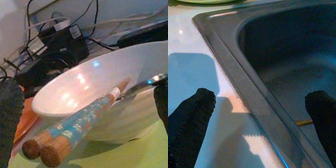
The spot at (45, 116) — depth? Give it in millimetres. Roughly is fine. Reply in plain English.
Estimated at 175 mm.
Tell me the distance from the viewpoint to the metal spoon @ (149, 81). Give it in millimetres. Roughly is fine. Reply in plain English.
Roughly 102 mm from the viewpoint.
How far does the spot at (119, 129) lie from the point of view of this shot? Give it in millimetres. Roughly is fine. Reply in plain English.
Estimated at 159 mm.
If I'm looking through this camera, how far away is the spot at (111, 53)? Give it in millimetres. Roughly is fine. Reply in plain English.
Looks like 279 mm.
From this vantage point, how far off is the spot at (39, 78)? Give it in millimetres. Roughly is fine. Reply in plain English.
447 mm.
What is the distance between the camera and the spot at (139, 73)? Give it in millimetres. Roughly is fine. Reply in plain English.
246 mm, roughly.
